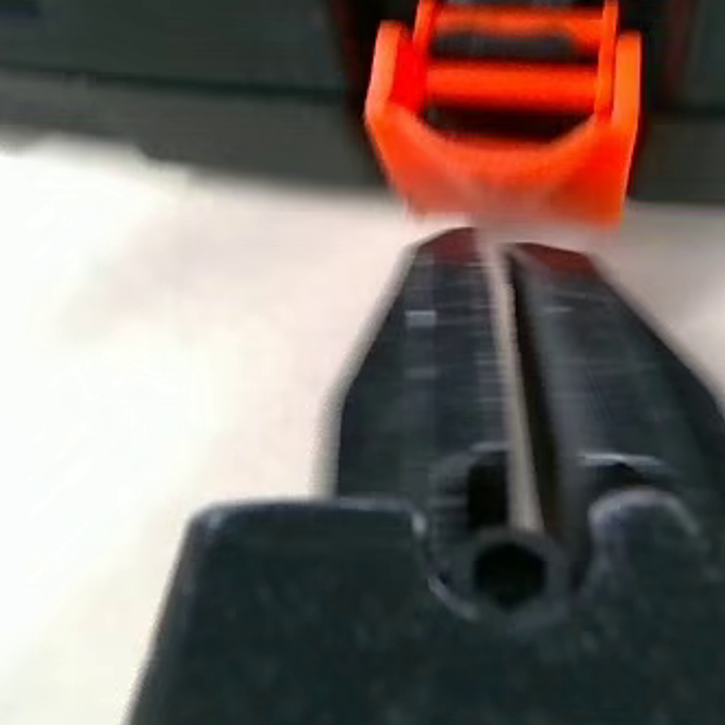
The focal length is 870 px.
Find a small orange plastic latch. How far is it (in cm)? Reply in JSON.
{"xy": [568, 175], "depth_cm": 10.0}
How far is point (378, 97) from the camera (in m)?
0.092
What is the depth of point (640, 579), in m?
0.056
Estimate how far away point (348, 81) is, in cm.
10.3
